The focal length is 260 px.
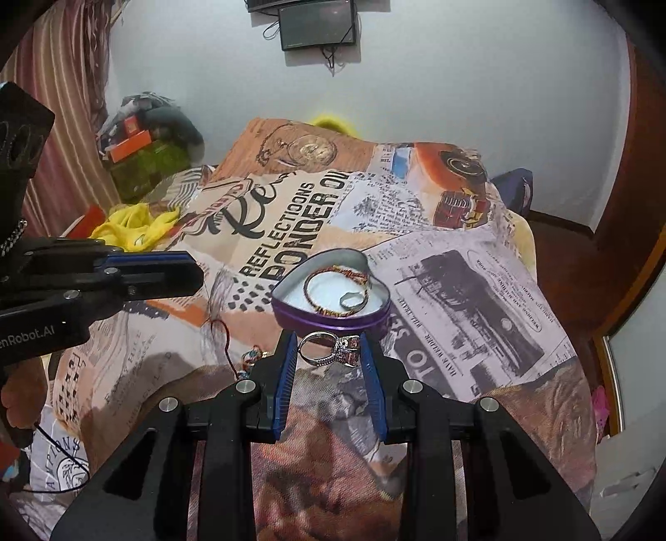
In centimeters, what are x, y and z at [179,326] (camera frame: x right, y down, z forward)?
(-13.3, 4.7, 20.7)

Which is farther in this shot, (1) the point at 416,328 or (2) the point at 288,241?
(2) the point at 288,241

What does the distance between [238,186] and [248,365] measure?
46.4 cm

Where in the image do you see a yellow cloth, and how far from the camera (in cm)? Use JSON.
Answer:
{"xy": [133, 224], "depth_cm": 56.2}

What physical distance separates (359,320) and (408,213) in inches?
9.89

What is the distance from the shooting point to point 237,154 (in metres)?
0.638

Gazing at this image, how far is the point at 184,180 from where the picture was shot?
1.001 m

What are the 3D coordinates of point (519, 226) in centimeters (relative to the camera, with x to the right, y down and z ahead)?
(40.4, -10.1, 41.4)

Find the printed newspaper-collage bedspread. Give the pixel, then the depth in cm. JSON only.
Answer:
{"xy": [458, 291], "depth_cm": 23.9}

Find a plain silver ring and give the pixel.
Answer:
(354,300)

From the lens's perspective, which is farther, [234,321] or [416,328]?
[234,321]

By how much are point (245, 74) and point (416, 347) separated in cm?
165.7

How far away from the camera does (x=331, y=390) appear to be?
0.178 metres

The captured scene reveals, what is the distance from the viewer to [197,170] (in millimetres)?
1002

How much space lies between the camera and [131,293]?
0.088 m

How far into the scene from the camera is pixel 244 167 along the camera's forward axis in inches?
23.93

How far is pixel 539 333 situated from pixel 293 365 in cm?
24.1

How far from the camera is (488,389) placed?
0.152 meters

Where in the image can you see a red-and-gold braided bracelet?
(333, 274)

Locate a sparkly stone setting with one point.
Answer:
[330,348]

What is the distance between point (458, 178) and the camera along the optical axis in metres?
0.576
